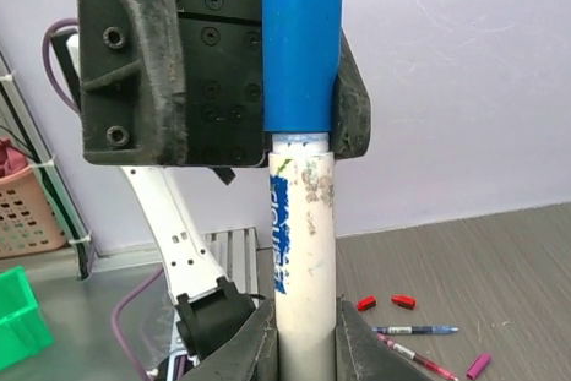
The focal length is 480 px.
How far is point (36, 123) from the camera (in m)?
0.701
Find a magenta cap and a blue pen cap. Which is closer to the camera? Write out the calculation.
Magenta cap: pixel (483, 359), depth ≈ 60.0 cm
Blue pen cap: pixel (300, 0), depth ≈ 9.1 cm
Depths: 9.1 < 60.0
Closer to the camera: blue pen cap
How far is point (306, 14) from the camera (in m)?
0.092
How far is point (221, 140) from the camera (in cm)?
16.6
